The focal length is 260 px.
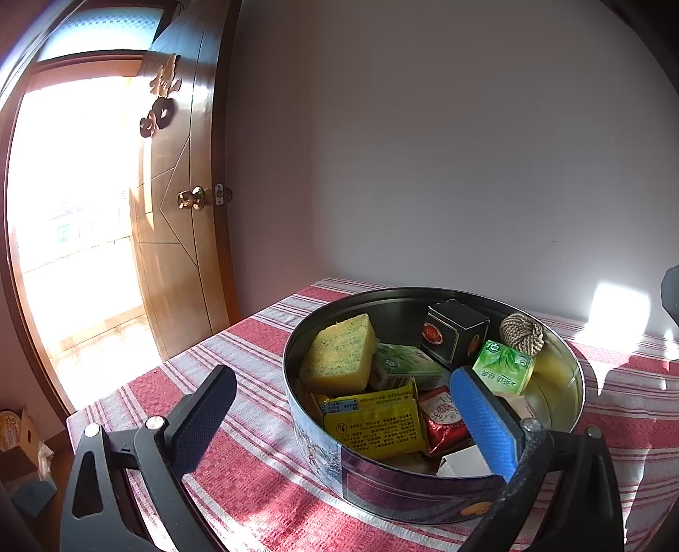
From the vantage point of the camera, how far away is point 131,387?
0.222 metres

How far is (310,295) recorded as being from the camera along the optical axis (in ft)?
1.653

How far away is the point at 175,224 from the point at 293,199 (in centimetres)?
42.6

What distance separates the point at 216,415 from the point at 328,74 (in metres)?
0.679

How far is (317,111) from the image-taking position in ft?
1.676

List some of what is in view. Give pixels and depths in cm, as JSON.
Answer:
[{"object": "desk", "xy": [238, 467], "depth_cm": 15.8}, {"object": "round tin", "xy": [433, 484], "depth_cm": 9.3}]

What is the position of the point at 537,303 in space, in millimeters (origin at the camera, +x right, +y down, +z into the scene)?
(382, 21, 403)

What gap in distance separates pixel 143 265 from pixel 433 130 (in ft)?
4.061

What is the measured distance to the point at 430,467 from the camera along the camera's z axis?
154 mm

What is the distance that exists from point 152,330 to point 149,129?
101.5cm

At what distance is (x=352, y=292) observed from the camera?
0.517 metres

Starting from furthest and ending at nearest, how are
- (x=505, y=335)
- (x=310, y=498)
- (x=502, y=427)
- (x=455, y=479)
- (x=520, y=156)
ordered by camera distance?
(x=520, y=156), (x=505, y=335), (x=310, y=498), (x=455, y=479), (x=502, y=427)

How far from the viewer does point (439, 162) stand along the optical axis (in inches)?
16.83

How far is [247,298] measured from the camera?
83.8 centimetres

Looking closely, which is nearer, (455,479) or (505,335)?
(455,479)

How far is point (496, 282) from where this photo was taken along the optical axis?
44.0 cm

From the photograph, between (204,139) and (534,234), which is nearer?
(534,234)

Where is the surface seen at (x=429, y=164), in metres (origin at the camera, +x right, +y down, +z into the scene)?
(0.168, -0.246, 0.438)
